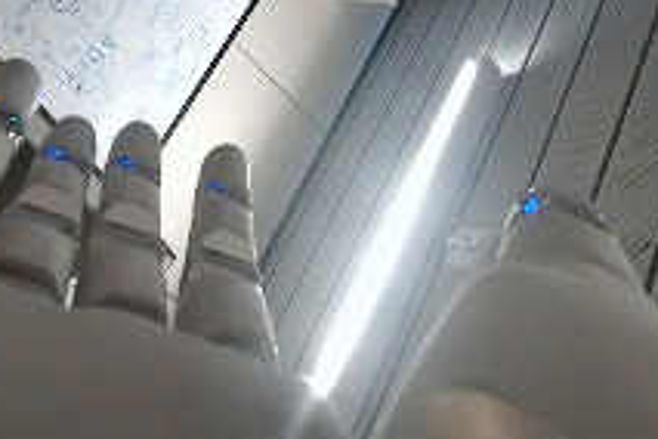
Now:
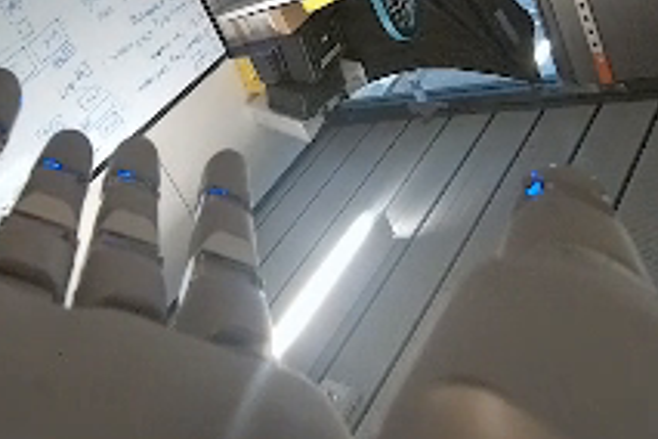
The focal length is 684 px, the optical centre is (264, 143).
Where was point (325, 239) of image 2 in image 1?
[433, 95]
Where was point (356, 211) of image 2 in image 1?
[458, 60]
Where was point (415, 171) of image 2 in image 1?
[512, 4]
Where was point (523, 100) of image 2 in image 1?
out of view
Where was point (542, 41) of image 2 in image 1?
out of view
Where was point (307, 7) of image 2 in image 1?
out of view
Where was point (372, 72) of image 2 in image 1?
out of view
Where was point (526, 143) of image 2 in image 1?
out of view
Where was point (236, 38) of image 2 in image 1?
out of view
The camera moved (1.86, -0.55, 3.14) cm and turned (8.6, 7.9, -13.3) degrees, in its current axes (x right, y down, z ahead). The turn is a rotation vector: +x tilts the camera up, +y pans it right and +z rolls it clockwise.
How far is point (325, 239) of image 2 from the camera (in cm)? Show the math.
In image 1: (433, 95)
Lens distortion: small, but non-square pixels can throw off triangulation
Depth ≈ 234.7 cm
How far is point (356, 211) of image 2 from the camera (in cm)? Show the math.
In image 1: (458, 60)
Lens distortion: small, but non-square pixels can throw off triangulation
Depth ≈ 238.8 cm
